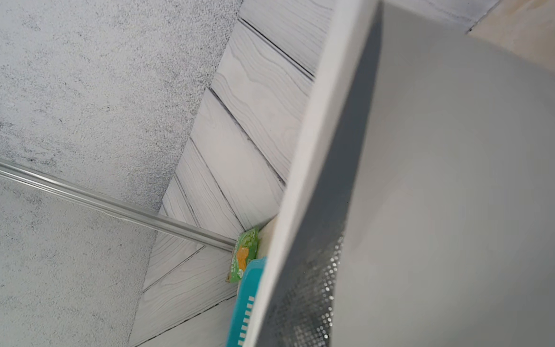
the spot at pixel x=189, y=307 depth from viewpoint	0.744 m.
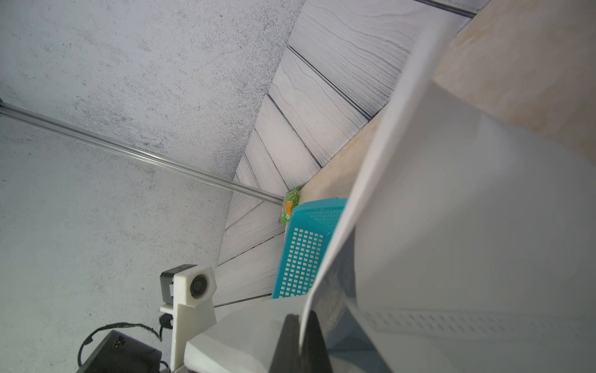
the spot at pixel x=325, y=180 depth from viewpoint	0.621 m.
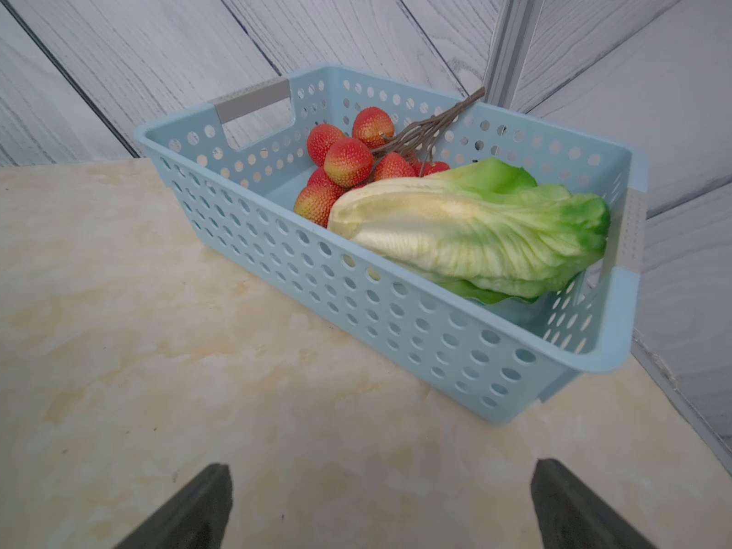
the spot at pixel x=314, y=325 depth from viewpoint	0.205 m.
